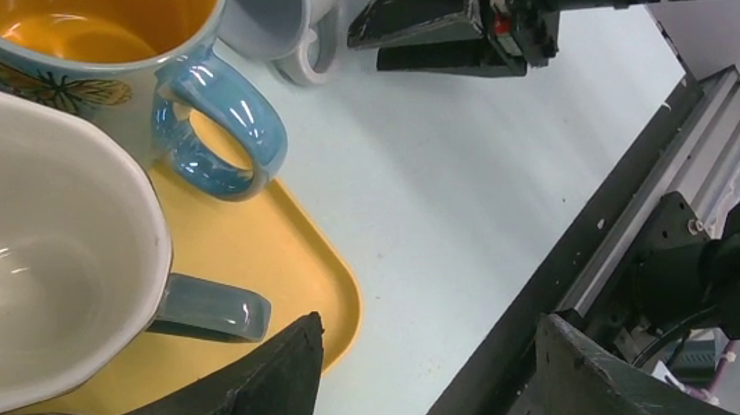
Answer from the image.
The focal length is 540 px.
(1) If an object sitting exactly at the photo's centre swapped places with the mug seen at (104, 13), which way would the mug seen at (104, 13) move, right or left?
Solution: right
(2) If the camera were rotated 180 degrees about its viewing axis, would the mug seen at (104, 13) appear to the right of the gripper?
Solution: yes
